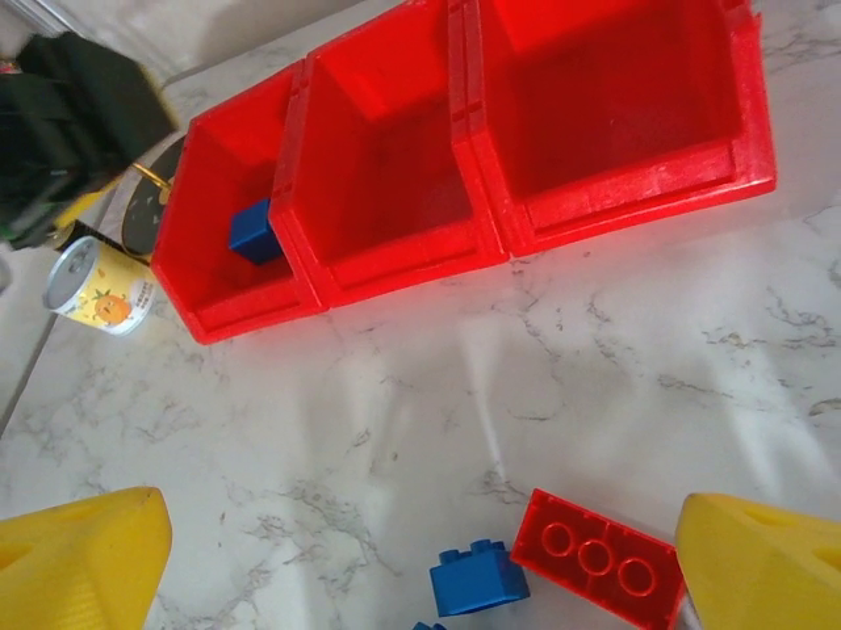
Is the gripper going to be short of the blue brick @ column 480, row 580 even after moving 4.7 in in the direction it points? No.
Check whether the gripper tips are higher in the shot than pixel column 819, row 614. Yes.
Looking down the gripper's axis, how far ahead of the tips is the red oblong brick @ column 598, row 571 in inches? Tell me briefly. Something like 2.9 in.
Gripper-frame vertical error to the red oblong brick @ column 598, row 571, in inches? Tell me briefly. Shift 4.1 in down.
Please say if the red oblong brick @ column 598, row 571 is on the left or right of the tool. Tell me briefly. The answer is right.
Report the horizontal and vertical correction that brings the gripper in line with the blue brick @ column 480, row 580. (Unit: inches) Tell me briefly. 0.9 in right and 4.5 in down, then it's aligned.
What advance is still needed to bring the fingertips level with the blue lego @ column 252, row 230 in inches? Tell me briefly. Approx. 12.2 in.
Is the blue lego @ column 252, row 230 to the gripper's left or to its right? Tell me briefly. Left, that's it.
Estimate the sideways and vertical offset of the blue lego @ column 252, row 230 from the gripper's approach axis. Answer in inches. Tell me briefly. Go 5.1 in left and 1.1 in down.
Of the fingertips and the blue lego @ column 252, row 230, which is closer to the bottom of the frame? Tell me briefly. The fingertips are nearer the bottom of the frame than the blue lego @ column 252, row 230.
